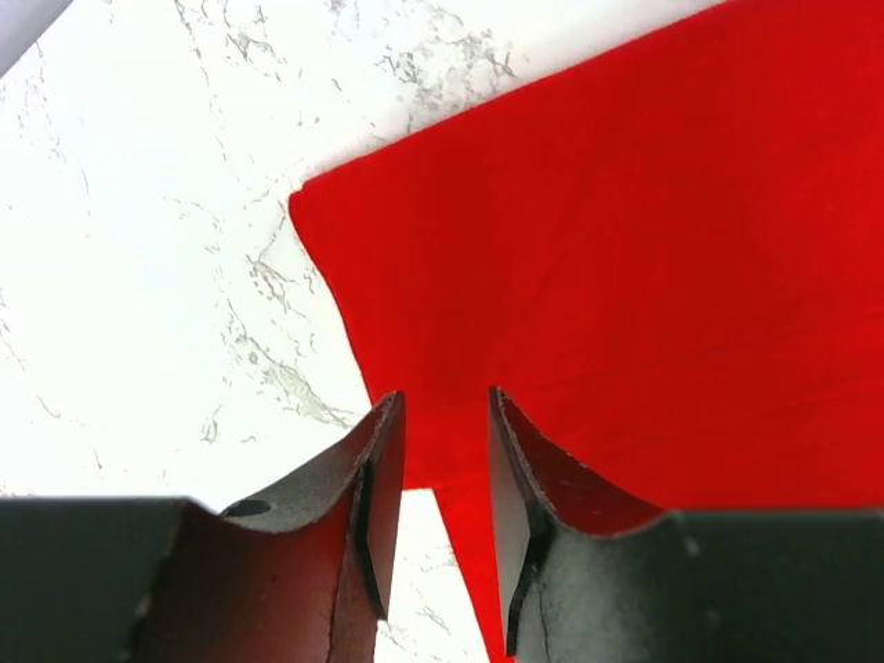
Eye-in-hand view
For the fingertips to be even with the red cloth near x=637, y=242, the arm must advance 3.7 centimeters.
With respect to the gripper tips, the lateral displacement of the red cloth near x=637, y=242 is 5.5 centimeters to the right.
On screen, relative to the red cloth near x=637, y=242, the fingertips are lower.
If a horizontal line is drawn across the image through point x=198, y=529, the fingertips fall above it.
